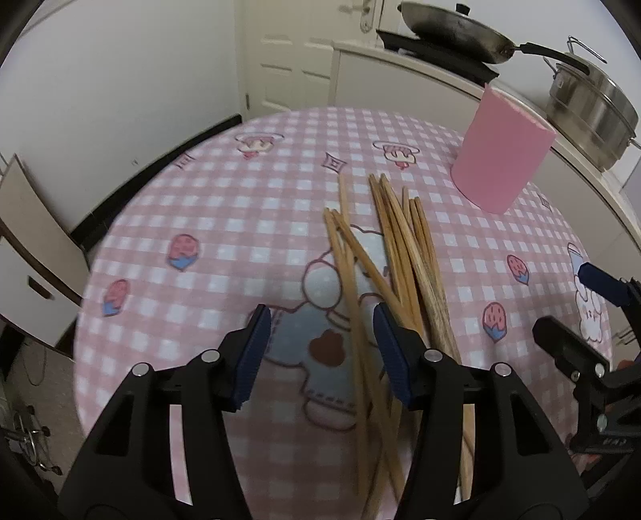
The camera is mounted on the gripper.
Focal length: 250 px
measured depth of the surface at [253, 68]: 115 cm
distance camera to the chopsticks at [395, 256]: 16 cm
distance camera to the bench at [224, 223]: 18 cm
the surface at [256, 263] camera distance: 16 cm
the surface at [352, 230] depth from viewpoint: 18 cm
